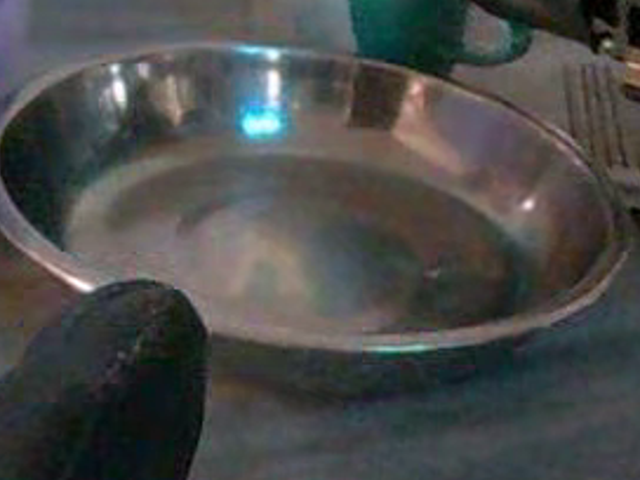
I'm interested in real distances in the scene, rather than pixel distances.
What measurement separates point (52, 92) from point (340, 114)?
0.287 ft

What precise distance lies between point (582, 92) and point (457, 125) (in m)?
0.12

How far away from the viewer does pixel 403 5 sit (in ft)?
1.06

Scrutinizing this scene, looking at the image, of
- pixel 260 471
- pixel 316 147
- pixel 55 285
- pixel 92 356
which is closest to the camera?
pixel 92 356

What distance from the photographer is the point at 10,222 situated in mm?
207

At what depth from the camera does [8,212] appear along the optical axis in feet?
0.69

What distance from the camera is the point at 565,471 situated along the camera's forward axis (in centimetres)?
19.8

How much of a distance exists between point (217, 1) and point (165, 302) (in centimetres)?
35.6

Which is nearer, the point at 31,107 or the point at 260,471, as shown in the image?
the point at 260,471

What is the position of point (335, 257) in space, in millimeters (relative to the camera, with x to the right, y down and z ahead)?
(5, 5, 256)

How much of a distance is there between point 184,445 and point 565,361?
154 mm

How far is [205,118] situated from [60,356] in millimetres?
208

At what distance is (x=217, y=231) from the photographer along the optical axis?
0.25m

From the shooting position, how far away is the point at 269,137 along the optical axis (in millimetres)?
291

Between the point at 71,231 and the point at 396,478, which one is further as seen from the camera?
the point at 71,231

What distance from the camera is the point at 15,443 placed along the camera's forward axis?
7.1cm

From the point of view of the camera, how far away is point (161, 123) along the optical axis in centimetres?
27.6

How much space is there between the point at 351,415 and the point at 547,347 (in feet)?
0.19

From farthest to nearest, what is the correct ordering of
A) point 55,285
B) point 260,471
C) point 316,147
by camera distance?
point 316,147 > point 55,285 > point 260,471

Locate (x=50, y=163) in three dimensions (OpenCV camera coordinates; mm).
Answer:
(-64, -18, 246)

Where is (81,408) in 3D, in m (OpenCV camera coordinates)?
(-0.018, 0.013, 0.075)

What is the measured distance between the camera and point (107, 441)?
0.08 metres

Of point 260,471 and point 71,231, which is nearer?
point 260,471
